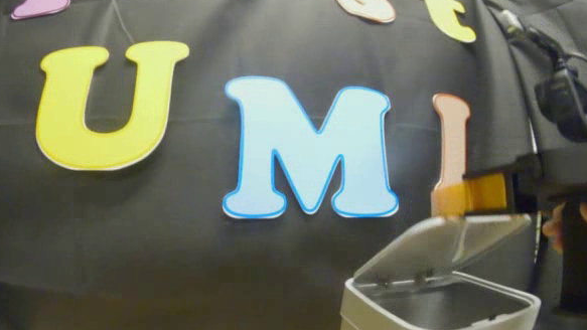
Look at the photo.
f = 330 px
(1) Between pixel (315, 263) and pixel (481, 90), what's closest to the camera?
Solution: pixel (315, 263)
(2) Between pixel (181, 211) and pixel (213, 32), what's closest to the camera?
Solution: pixel (181, 211)
(3) Between pixel (307, 38) and pixel (252, 328), what's closest to the camera?
Solution: pixel (252, 328)
(4) From where this photo was taken, how far away is pixel (341, 155)? Use cm. Roughly is fine. Number only.
Solution: 74
(5) How far off is pixel (252, 328) from pixel (181, 211)? Use cm. Roughly is fine. Number only.
Solution: 34
(6) How far is pixel (307, 38) away from pixel (481, 90)? Use cm. Roughly is fine. Number only.
Solution: 66
